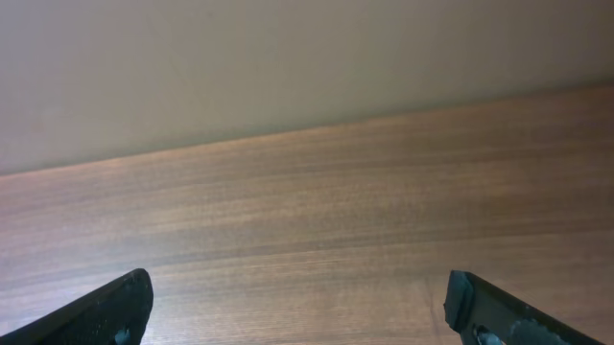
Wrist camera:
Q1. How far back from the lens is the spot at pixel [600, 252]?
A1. 32.3cm

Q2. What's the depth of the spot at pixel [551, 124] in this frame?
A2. 46.0cm

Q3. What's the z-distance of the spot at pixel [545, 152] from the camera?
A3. 42.5cm

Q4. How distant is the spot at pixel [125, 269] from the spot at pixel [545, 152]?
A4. 58.3cm

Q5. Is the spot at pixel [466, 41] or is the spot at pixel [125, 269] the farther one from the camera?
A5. The spot at pixel [466, 41]

